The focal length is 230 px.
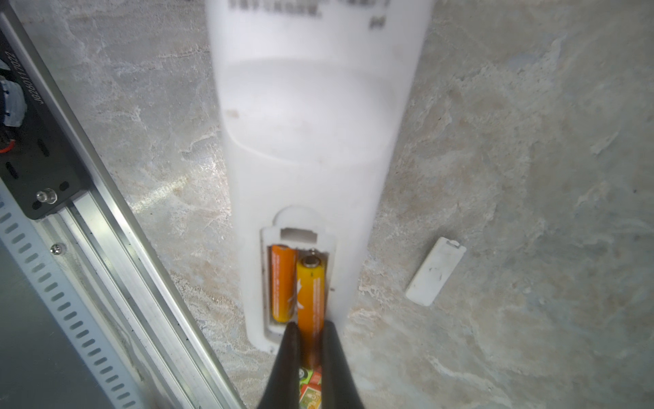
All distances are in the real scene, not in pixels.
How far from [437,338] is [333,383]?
20.0cm

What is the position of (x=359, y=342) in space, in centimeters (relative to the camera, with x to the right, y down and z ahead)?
(4.8, 12.3, 21.9)

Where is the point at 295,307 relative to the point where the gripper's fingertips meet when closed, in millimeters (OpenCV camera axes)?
(-5, -9, 3)

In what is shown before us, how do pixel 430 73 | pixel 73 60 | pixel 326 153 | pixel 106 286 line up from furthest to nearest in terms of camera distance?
pixel 106 286 → pixel 73 60 → pixel 430 73 → pixel 326 153

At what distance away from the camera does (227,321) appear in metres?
0.23

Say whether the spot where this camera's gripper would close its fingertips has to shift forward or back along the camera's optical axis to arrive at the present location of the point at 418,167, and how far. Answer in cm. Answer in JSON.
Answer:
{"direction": "forward", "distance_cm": 9.6}

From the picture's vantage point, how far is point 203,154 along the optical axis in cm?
20.3

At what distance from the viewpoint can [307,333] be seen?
87 millimetres

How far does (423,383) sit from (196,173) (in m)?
0.28

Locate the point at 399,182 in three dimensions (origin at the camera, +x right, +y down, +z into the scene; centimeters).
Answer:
(7.6, -1.7, 19.3)

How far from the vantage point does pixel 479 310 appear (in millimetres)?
205

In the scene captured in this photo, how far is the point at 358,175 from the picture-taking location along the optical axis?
6.2cm

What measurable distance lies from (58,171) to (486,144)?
0.37m

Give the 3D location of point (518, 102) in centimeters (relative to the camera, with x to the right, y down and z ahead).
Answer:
(16.3, -7.4, 17.7)

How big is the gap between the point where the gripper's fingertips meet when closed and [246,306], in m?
0.03

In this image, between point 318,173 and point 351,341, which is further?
point 351,341

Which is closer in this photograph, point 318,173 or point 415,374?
point 318,173

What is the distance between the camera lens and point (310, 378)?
0.648ft

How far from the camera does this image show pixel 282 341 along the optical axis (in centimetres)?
8.1

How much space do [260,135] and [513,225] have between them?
0.23m

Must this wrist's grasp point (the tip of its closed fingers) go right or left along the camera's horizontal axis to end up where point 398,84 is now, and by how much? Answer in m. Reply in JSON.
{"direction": "right", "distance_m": 0.021}

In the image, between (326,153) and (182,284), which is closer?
(326,153)

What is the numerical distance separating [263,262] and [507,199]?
211 mm

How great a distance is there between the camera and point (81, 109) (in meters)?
0.21

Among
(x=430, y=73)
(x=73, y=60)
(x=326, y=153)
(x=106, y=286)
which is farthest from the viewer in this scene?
(x=106, y=286)

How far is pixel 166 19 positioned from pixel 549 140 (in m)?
0.32

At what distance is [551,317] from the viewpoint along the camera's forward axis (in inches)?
7.92
